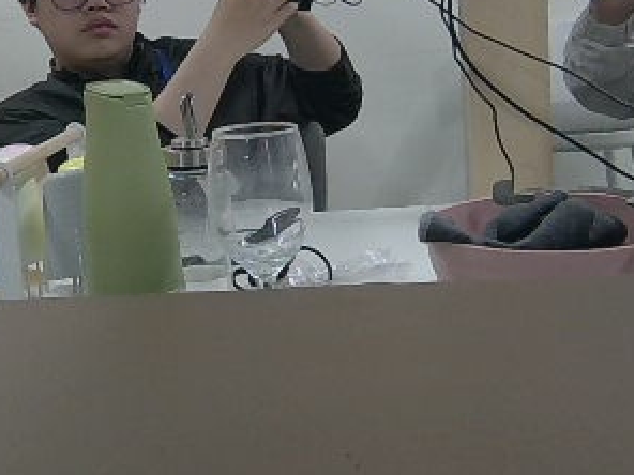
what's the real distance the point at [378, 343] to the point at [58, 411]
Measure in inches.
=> The distance is about 6.7 inches.
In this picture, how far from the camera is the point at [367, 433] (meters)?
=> That's 0.431 meters.
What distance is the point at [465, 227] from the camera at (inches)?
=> 33.2 inches, roughly.
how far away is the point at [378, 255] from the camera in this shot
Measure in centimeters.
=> That's 100.9 centimeters.
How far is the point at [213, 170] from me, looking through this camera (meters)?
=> The point at [213, 170] sits about 0.708 meters away.
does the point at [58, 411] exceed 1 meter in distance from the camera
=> No.
